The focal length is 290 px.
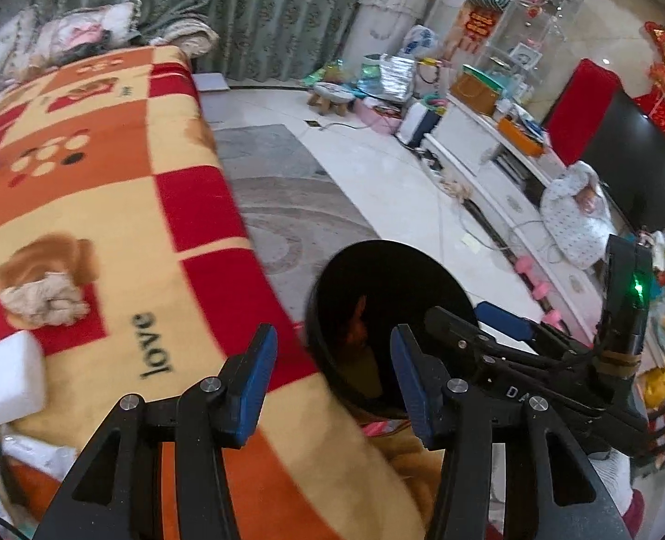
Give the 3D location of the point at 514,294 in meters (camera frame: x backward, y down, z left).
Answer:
(-1.168, 0.123, -0.872)

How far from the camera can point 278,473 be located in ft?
0.496

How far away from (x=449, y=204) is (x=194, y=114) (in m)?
1.351

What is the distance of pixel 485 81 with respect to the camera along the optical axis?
116.2 centimetres

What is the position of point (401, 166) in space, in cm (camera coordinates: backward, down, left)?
(-150.5, -58.2, -38.9)

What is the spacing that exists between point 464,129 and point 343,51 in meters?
1.224

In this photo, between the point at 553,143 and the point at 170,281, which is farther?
the point at 553,143

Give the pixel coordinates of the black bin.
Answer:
[383, 322]

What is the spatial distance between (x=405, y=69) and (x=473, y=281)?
4.809 ft

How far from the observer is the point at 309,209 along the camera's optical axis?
104.7cm

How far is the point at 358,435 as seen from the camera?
195 millimetres

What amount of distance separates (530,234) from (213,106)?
173.5 centimetres

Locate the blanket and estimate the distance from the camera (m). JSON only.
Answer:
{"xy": [118, 220], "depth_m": 0.221}

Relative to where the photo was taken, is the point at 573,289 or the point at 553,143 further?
the point at 553,143

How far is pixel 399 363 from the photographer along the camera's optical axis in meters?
0.103

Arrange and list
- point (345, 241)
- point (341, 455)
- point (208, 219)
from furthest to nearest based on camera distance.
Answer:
point (345, 241) > point (208, 219) > point (341, 455)

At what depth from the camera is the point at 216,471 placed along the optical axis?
49 mm

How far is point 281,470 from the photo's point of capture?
0.501ft

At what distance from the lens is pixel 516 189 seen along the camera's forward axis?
1.233m
